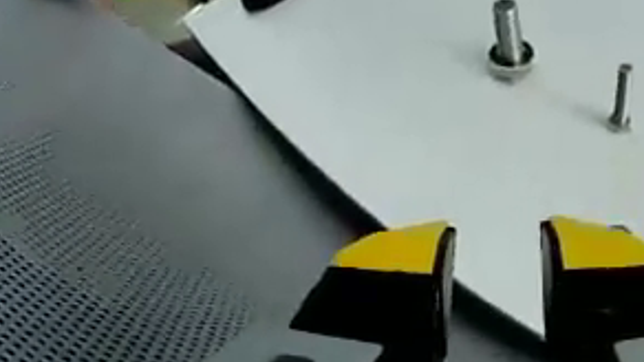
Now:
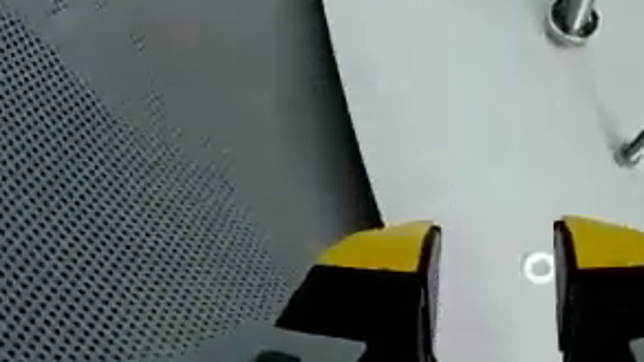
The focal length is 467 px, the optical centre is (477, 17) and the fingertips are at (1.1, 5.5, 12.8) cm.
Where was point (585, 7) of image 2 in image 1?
[516, 39]
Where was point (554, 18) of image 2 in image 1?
[494, 61]
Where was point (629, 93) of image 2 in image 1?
[591, 81]
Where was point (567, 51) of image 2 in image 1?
[519, 81]
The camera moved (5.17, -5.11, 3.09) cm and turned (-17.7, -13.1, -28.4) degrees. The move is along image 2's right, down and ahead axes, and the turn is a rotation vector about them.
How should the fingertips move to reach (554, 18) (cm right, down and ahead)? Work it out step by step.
In image 1: (494, 61)
Lens distortion: small
Without the rotation = (494, 61) rotated by (17.7, 13.1, 28.4) degrees = (613, -50)
Disparity in y = -50 − 18 = -68 px
Pixels from centre = -50 − 17 = -67 px
Depth = (focal length × move down − pixels from centre × move ahead) ÷ disparity = (467 × (-5.11) − (-67) × 3.09) ÷ (-68) = (-2386.37 − (-207.03)) ÷ (-68) = -2179.34 ÷ (-68) = 32.0 cm
Right of the camera = (x − centre x) × depth ÷ focal length = (554 − 477) × 32.0 ÷ 467 = 5.3 cm
Down from the camera = (y − centre y) × depth ÷ focal length = (18 − 17) × 32.0 ÷ 467 = 0.1 cm
From the fingertips = (right, down, depth) − fingertips = (5.3, 0.1, 32.0) − (1.1, 5.5, 12.8) = (4.2, -5.4, 19.2) cm
Is that point where the fingertips would close? no
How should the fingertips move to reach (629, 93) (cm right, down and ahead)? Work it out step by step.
In image 1: (591, 81)
Lens distortion: small
Without the rotation = (591, 81) rotated by (17.7, 13.1, 28.4) degrees = (694, 18)
Disparity in y = 18 − 93 = -75 px
Pixels from centre = 18 − 17 = 1 px
Depth = (focal length × move down − pixels from centre × move ahead) ÷ disparity = (467 × (-5.11) − 1 × 3.09) ÷ (-75) = (-2386.37 − 3.09) ÷ (-75) = -2389.46 ÷ (-75) = 31.9 cm
Right of the camera ≈ 10.9 cm
Down from the camera ≈ 5.5 cm
From the fingertips = (right, down, depth) − fingertips = (10.9, 5.5, 31.9) − (1.1, 5.5, 12.8) = (9.8, 0.0, 19.1) cm
Is that point where the fingertips would close? no
